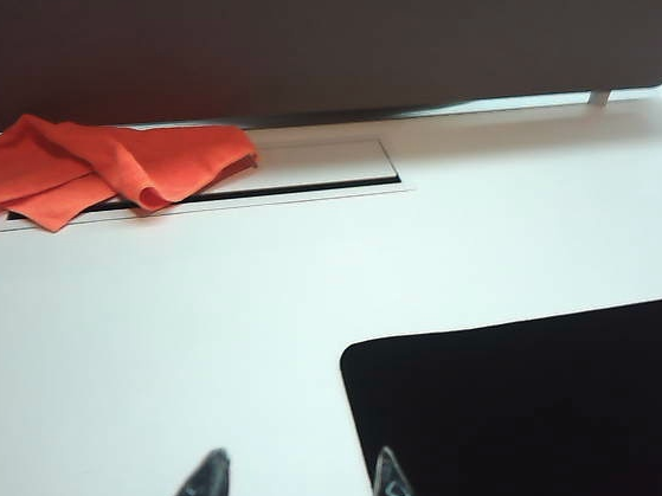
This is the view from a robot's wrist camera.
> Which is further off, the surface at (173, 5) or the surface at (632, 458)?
the surface at (173, 5)
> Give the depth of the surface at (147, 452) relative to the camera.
33.0 cm
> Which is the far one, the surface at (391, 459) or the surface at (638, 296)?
the surface at (638, 296)
